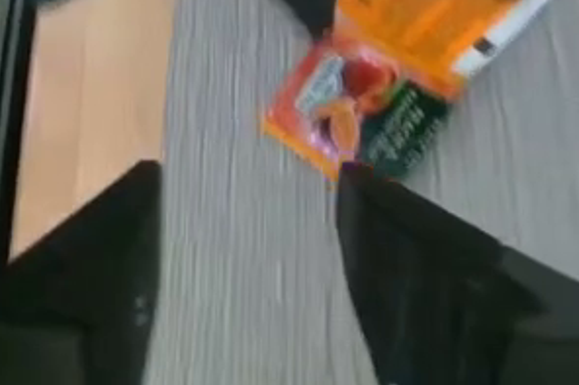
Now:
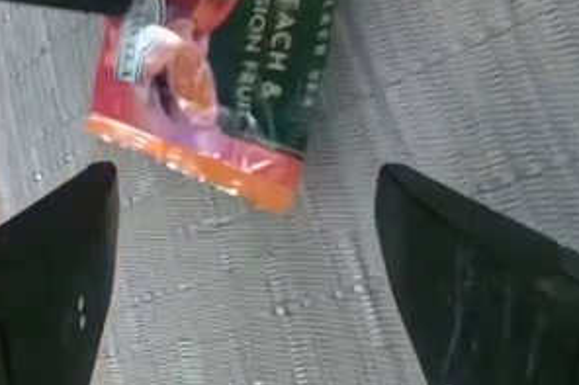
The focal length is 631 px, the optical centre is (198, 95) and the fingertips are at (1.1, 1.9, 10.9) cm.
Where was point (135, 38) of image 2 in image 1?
[314, 93]
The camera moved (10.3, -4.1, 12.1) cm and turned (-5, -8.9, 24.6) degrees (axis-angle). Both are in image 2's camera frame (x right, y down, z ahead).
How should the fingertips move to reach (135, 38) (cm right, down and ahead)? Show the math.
Same point in image 1: (314, 93)
Lens distortion: small
Without the rotation = (314, 93) rotated by (5, 8.9, -24.6) degrees = (393, -34)
Disparity in x = 393 − 135 = 258 px
Pixels from centre = 393 − 198 = 195 px
Depth = (focal length × move right − pixels from centre × move ahead) ÷ disparity = (631 × 10.3 − 195 × 12.1) ÷ 258 = (6499.3 − 2359.5) ÷ 258 = 4139.8 ÷ 258 = 16.0 cm
Right of the camera = (x − centre x) × depth ÷ focal length = (135 − 198) × 16.0 ÷ 631 = -1.6 cm
Down from the camera = (y − centre y) × depth ÷ focal length = (38 − 95) × 16.0 ÷ 631 = -1.4 cm
Offset = (right, down, depth) − fingertips = (-1.6, -1.4, 16.0) − (1.1, 1.9, 10.9) = (-2.7, -3.3, 5.1) cm
Between the fingers? no
